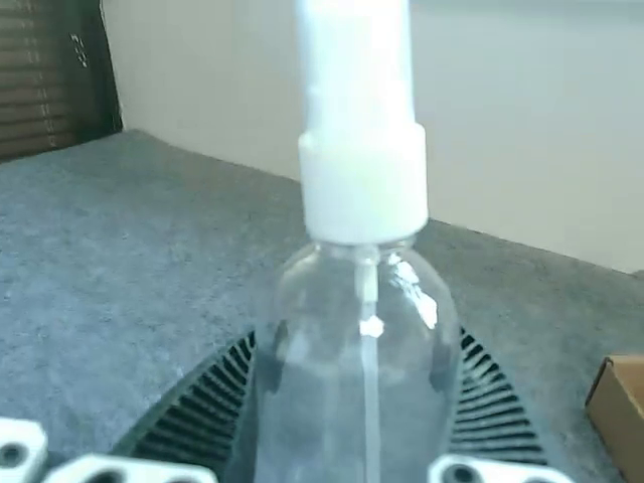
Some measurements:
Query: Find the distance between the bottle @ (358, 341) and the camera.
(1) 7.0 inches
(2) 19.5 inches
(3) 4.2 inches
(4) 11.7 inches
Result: 3
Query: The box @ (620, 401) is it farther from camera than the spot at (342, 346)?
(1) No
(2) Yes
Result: 2
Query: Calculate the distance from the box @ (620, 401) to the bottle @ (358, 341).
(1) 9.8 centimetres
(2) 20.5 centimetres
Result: 2
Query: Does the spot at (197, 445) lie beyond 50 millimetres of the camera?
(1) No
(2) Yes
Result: 2
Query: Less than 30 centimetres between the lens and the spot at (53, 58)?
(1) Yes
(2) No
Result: 2
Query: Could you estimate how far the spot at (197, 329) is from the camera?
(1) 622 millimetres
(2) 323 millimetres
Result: 2
